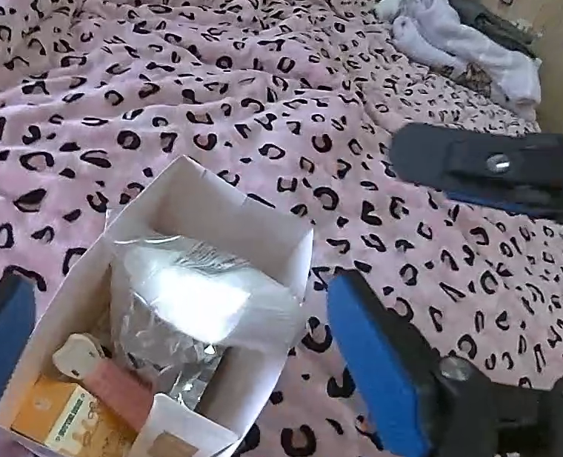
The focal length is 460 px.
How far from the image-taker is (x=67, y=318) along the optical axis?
0.242 metres

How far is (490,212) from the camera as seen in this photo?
28.87 inches

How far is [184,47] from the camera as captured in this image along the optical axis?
2.360 ft

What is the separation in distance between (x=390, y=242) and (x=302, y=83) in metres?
0.340

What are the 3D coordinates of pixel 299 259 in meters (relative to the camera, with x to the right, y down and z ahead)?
(0.012, 0.020, 0.298)

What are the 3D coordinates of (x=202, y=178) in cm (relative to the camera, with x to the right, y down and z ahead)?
(-5.1, -3.2, 28.9)

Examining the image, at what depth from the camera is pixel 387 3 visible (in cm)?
119.8

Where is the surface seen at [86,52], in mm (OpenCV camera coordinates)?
(-296, -268, 617)

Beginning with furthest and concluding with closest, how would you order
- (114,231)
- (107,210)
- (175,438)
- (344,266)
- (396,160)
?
(344,266), (107,210), (114,231), (175,438), (396,160)

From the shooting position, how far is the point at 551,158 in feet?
0.333

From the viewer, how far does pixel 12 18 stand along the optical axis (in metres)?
0.528

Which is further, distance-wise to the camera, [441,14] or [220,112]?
[441,14]

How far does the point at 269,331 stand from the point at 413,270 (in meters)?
0.363

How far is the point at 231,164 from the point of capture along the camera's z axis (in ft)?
1.831

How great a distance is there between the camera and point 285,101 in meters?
0.708

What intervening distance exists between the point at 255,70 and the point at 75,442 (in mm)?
641

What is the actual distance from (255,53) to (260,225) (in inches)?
21.35

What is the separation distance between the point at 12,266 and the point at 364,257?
0.385 meters

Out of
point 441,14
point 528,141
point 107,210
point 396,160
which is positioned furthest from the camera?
point 441,14

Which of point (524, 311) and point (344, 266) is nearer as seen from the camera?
point (344, 266)

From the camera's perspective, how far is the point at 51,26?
1.990 feet

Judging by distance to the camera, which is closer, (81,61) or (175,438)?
(175,438)

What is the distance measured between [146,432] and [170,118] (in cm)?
43.5
